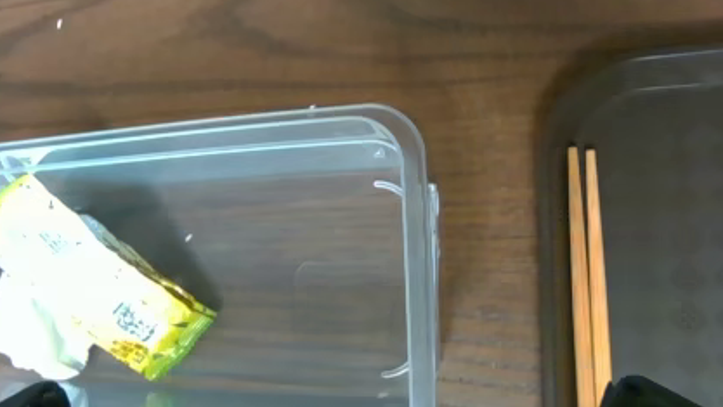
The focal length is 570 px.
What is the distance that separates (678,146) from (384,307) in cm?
15.6

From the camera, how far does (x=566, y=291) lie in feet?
0.87

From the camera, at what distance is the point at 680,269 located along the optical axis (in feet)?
0.83

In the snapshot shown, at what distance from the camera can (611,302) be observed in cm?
26.0

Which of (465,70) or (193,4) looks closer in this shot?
(465,70)

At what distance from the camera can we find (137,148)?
0.24 metres

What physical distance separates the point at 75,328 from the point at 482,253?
9.27 inches

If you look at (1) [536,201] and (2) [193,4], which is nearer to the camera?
(1) [536,201]

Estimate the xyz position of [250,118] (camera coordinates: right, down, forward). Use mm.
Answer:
(-42, -32, 210)

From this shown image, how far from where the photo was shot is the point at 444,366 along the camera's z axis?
0.28 m

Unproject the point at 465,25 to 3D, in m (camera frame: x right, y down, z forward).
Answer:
(0.053, -0.091, 0.290)

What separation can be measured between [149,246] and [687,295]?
0.28 meters

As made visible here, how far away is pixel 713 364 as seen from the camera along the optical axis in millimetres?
247

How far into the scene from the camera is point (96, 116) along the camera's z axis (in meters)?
0.35

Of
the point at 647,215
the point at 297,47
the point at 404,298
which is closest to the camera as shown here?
the point at 647,215

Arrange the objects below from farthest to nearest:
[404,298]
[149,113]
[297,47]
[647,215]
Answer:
[149,113] → [297,47] → [404,298] → [647,215]

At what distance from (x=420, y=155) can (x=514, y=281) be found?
11.1cm

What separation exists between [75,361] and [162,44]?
0.651ft

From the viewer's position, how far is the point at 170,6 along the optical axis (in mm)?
340

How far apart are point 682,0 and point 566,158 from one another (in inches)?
3.46

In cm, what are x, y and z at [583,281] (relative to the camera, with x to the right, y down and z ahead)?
(10.1, 3.6, 26.0)

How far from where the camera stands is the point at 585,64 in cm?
27.3

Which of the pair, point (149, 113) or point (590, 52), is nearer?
point (590, 52)
